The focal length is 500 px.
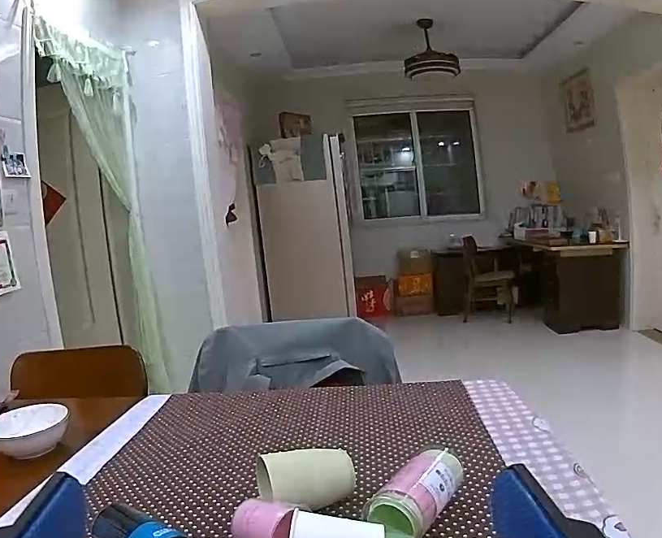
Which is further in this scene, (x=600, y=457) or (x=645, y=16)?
(x=645, y=16)

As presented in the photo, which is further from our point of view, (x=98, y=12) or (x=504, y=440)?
(x=98, y=12)

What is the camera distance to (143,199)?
8.434 feet

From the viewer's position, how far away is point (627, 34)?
320.6 centimetres

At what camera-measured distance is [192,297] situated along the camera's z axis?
2635 mm

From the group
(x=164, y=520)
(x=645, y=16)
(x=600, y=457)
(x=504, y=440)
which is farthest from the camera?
(x=645, y=16)

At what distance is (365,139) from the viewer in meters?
5.21

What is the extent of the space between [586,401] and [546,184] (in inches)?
128.61

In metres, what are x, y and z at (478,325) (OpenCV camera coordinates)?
(1.330, 0.480, 4.357)

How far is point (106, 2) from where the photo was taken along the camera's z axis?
227.3cm

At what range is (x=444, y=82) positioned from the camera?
506.5 centimetres

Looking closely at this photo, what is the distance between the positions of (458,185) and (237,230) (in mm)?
2798

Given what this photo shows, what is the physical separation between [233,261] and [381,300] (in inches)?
91.01

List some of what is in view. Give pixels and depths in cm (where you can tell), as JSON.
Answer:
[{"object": "pale green cup", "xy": [306, 478], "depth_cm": 52.8}, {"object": "white bowl", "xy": [26, 429]}, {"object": "pink cup", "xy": [260, 527], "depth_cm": 43.8}]

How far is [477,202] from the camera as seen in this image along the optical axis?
5.22 meters

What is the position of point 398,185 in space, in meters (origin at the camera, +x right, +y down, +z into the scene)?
(0.715, -0.888, 5.254)

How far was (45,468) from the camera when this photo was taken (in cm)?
67.0

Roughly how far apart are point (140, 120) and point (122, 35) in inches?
21.60
